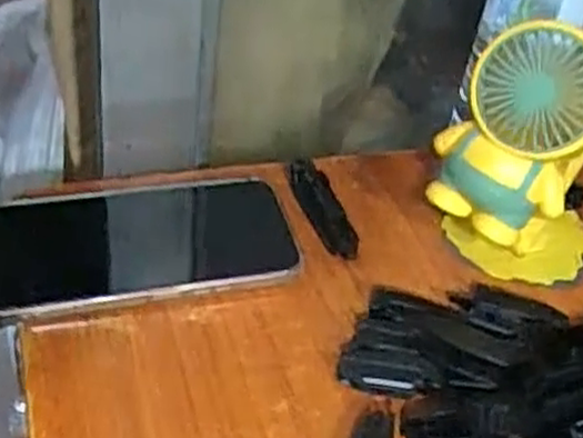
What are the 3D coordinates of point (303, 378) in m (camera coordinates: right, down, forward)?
(0.006, 0.076, 0.398)

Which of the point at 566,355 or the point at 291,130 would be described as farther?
the point at 291,130

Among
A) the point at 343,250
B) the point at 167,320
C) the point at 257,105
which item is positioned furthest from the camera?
the point at 257,105

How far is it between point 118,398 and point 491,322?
0.19 metres

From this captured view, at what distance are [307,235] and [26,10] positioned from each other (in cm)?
35.6

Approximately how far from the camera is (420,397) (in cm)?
38.6

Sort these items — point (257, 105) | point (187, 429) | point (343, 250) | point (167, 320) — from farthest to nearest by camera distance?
point (257, 105) → point (343, 250) → point (167, 320) → point (187, 429)

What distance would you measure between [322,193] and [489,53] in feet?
0.43

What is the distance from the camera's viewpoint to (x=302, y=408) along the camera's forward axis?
384 mm

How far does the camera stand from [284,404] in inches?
15.10

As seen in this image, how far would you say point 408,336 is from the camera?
1.327 ft

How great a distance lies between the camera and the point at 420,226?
0.49m

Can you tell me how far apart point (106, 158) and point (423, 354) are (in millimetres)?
233

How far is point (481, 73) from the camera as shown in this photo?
15.66 inches

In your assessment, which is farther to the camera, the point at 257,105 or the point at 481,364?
the point at 257,105

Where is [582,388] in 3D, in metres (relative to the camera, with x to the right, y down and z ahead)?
(0.128, 0.074, 0.363)

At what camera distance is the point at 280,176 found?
0.49 metres

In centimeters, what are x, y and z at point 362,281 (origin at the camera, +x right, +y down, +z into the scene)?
(3.9, 3.4, 45.5)

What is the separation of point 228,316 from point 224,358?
0.03 metres

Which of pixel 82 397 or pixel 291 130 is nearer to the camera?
pixel 82 397

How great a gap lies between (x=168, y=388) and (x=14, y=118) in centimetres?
39.5

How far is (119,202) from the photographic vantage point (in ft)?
1.51

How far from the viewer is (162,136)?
1.620ft
